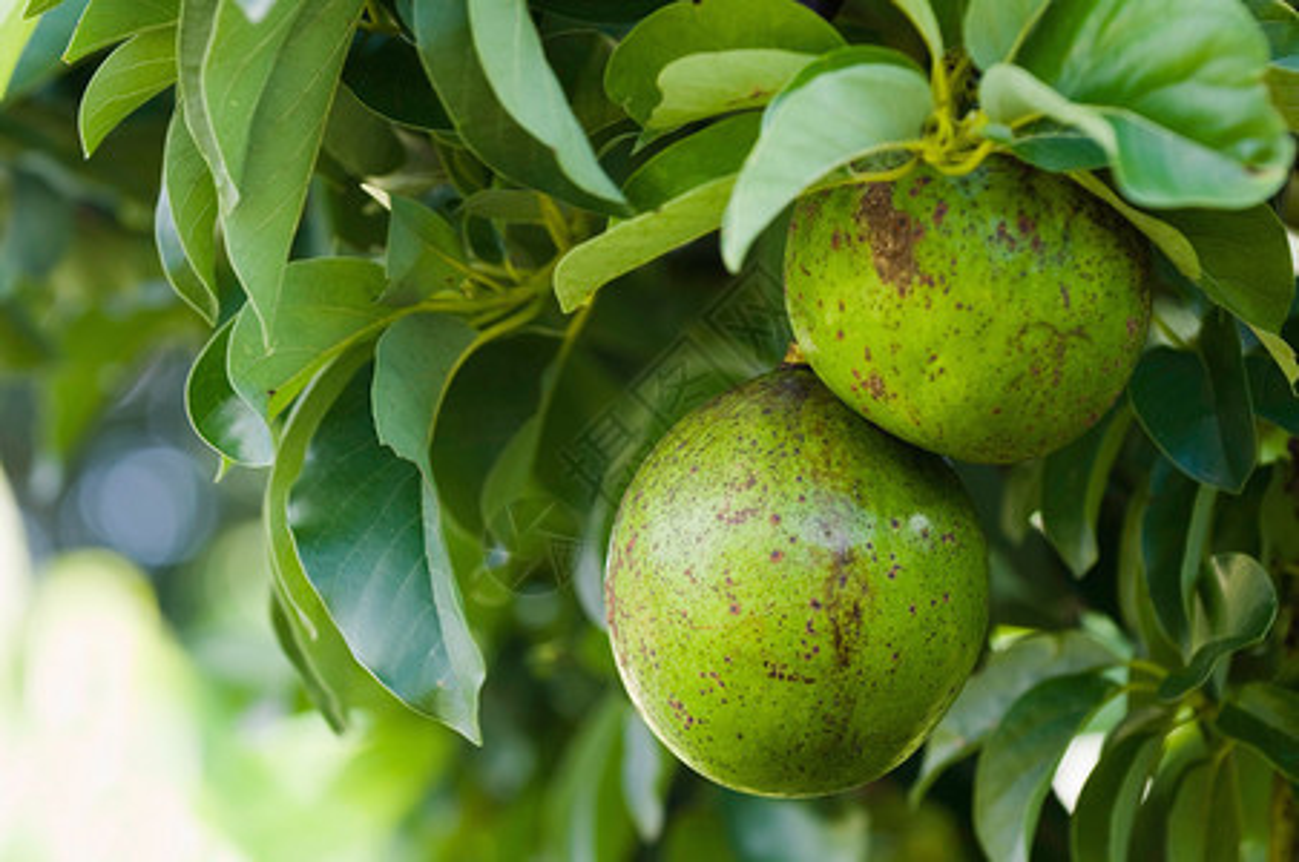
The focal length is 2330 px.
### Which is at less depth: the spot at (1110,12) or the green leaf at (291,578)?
The spot at (1110,12), it seems.

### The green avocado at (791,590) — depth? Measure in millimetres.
Somewhere near 534 mm.

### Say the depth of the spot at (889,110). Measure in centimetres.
48.5 cm, roughly.

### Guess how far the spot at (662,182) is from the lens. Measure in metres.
About 0.530 m from the camera.

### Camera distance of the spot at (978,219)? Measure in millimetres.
Around 520 mm.

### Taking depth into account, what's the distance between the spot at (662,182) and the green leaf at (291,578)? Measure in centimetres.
They're about 15.7 cm apart.

